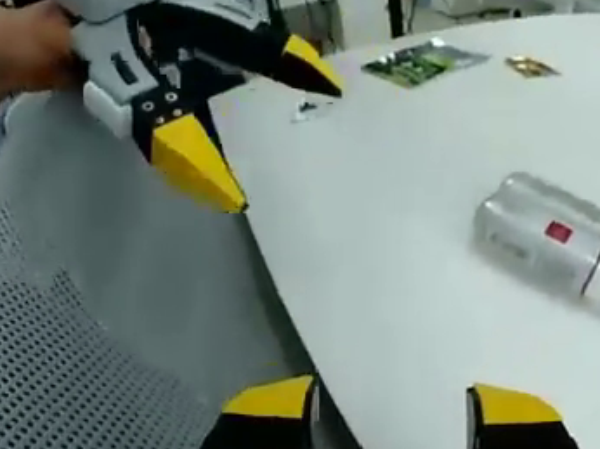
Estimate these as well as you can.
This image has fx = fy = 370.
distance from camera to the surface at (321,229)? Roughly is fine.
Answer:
About 26 cm from the camera.
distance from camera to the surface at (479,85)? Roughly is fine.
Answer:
About 38 cm from the camera.
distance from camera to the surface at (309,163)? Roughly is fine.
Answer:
About 33 cm from the camera.
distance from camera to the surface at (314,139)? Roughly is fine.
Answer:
About 36 cm from the camera.
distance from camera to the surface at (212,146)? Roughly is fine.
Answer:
About 15 cm from the camera.
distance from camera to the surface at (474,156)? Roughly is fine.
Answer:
About 28 cm from the camera.
